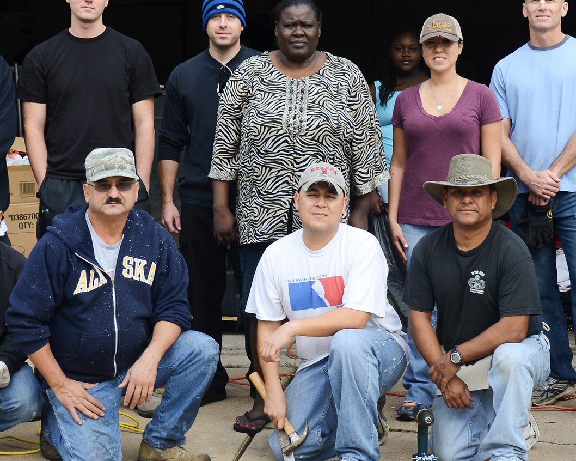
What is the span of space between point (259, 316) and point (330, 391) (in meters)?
0.41

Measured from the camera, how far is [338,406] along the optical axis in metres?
3.89

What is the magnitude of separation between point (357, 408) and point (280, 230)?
38.6 inches

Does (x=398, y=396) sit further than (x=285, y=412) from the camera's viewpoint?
Yes

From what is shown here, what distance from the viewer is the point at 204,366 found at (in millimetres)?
4019

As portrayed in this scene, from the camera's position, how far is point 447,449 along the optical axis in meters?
3.95

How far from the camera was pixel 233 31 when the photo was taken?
4984 mm

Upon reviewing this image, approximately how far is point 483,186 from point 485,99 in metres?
0.86

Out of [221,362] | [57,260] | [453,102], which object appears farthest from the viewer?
[221,362]

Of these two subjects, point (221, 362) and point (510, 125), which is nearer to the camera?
point (510, 125)

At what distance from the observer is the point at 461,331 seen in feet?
13.0

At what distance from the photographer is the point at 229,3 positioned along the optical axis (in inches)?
198

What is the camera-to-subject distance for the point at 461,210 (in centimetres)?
389

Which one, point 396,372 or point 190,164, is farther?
point 190,164

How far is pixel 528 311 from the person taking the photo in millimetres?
3807

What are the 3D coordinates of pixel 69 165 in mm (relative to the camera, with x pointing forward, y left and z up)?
(4776, 985, 293)

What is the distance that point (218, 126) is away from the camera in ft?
15.4

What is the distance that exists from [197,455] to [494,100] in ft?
6.65

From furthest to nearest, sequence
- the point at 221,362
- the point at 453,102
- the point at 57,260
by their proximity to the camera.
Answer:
1. the point at 221,362
2. the point at 453,102
3. the point at 57,260

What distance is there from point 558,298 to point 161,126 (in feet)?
6.99

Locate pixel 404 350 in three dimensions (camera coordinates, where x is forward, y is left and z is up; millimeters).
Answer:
(4098, -467, -481)

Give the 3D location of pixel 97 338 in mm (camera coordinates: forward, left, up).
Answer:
(3961, 713, -406)

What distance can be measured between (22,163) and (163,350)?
3.49m
